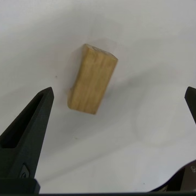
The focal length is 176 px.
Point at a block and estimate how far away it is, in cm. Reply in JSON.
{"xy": [92, 79], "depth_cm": 15.9}
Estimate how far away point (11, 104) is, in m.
0.18
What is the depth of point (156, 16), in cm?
17.8
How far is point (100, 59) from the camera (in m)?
0.15
